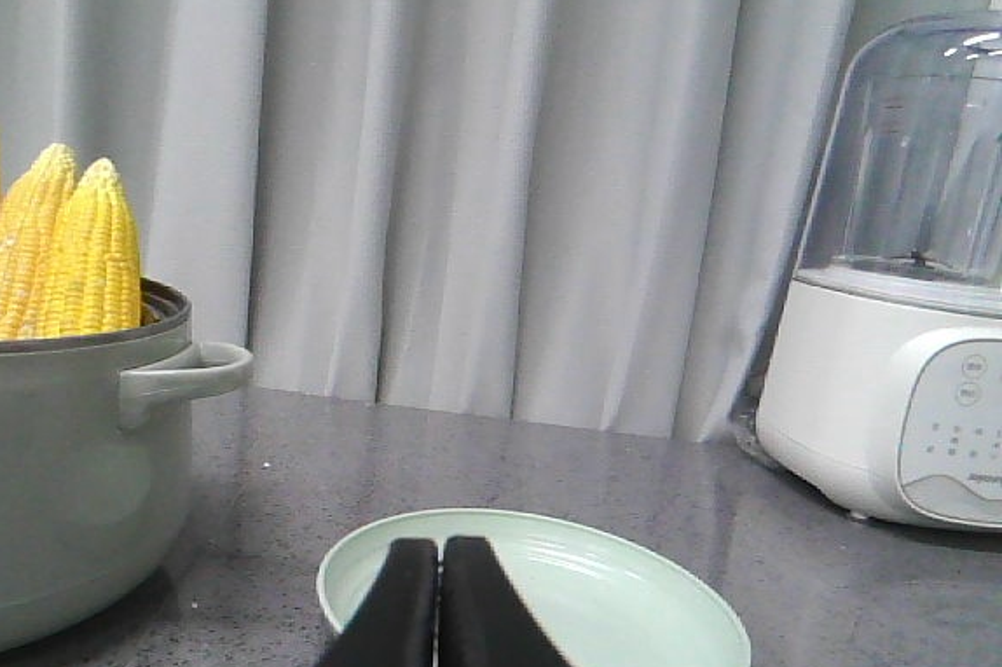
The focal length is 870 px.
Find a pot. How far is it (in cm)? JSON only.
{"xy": [37, 454], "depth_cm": 32.0}
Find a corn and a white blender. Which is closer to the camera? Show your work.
Corn: pixel (11, 262), depth ≈ 43.6 cm
White blender: pixel (880, 407), depth ≈ 61.4 cm
Compare the depths: 43.6 < 61.4
Closer to the camera: corn
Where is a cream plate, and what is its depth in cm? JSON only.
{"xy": [650, 638], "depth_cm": 41.6}
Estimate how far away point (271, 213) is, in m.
0.786
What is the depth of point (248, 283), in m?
0.788
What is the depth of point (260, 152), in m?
0.770
